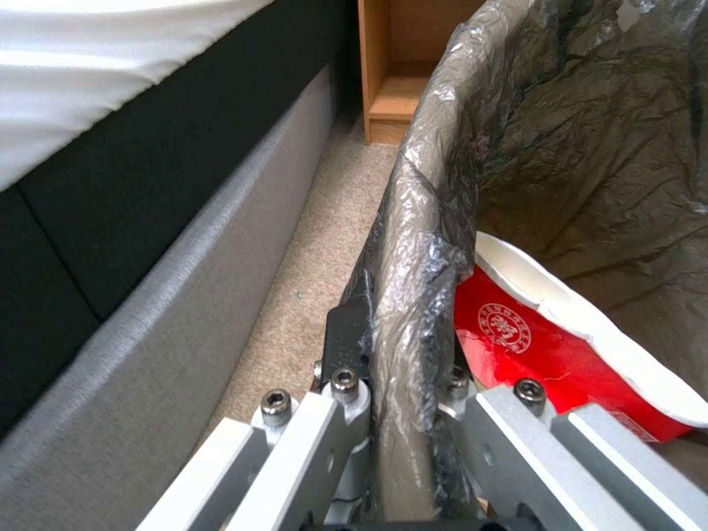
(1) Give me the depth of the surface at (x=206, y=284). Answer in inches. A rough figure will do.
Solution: It's roughly 18 inches from the lens.
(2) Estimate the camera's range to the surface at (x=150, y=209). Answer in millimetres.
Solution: I'd say 388 millimetres.
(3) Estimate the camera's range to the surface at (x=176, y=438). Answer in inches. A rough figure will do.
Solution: Depth: 17 inches.
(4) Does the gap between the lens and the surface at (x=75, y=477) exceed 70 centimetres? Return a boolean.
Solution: false
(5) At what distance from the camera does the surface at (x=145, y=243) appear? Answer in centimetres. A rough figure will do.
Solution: It's 39 centimetres away.
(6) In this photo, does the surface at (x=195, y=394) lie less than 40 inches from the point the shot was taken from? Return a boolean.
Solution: true
